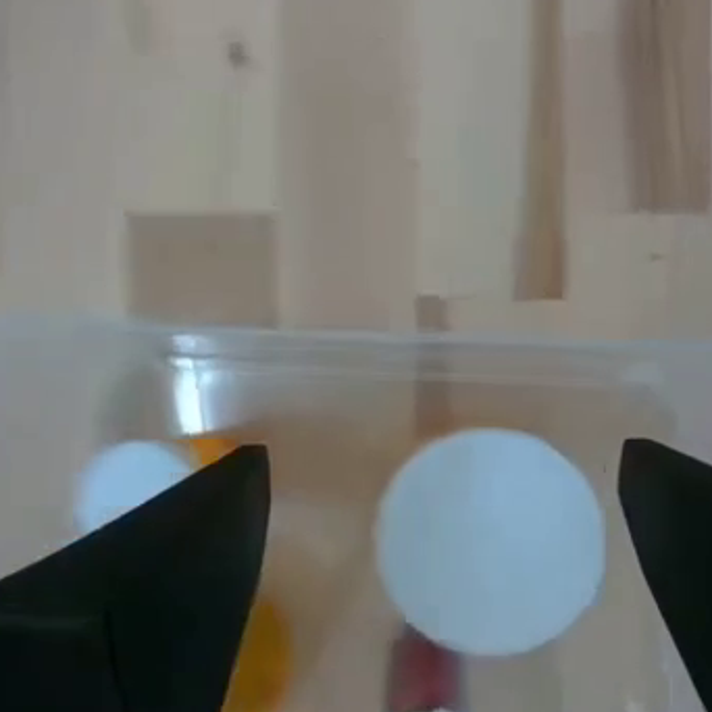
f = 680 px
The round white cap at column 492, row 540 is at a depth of 12.8cm.
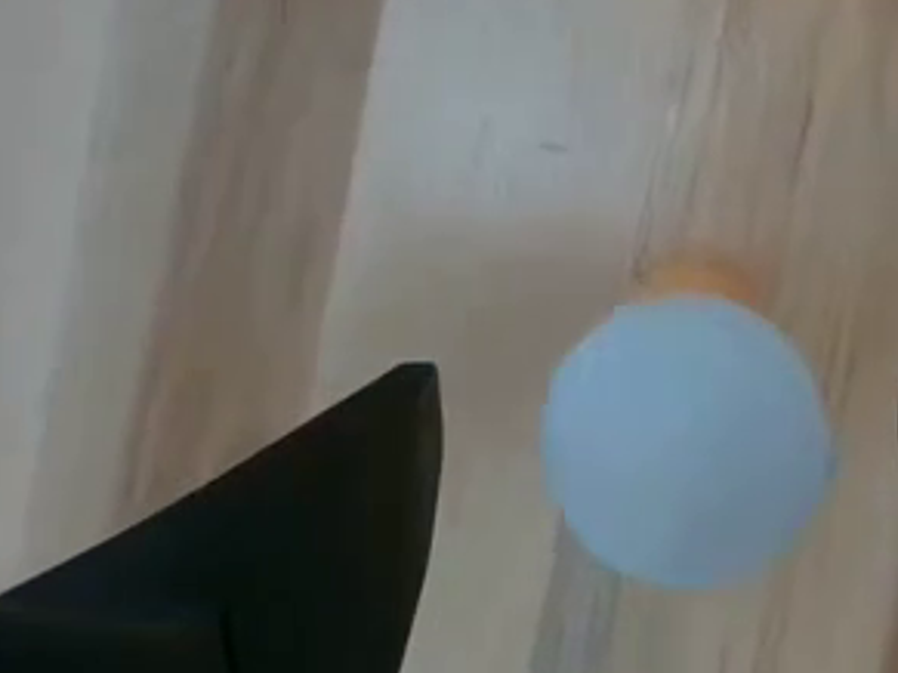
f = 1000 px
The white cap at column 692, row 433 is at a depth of 9.2cm.
